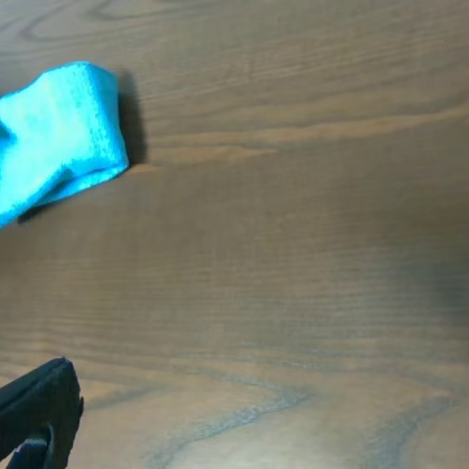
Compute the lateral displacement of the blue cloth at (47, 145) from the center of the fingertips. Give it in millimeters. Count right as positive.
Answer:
-200
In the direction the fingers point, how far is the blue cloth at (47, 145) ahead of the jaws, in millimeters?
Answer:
292
